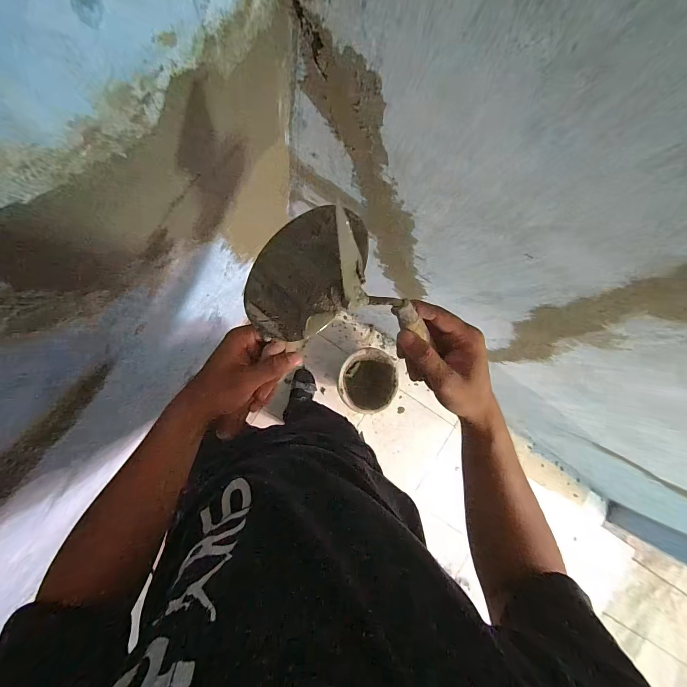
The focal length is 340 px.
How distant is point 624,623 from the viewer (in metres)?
1.88

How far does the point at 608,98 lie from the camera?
0.27 m

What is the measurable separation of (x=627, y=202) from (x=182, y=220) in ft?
1.60

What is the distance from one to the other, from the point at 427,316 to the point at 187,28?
30.4 cm

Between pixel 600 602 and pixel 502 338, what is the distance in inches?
82.48

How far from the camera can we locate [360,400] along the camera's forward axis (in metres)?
1.50

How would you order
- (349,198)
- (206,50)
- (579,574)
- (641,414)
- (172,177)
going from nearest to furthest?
(206,50), (172,177), (349,198), (641,414), (579,574)

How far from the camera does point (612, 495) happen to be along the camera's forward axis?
5.478 ft

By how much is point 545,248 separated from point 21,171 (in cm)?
53.4

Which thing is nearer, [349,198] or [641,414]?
[349,198]

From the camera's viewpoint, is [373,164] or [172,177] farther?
[373,164]

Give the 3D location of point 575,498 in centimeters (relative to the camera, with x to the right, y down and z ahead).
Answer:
(122.5, 81.9, 177.7)

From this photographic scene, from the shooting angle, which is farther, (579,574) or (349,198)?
(579,574)

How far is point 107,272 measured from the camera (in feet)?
1.09

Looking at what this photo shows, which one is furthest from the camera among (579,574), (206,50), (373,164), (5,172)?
(579,574)

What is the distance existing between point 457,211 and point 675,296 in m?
0.28

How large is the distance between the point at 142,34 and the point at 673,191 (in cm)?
43.9

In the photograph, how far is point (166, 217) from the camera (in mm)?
374

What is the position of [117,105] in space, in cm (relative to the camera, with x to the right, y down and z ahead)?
(-15.9, -16.7, 23.7)

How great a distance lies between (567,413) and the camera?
1.08m

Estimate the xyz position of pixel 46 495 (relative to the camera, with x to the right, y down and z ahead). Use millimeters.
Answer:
(-489, 251, 556)

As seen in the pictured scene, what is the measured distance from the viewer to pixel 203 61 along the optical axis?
11.24 inches

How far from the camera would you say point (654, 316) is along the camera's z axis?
0.45 m
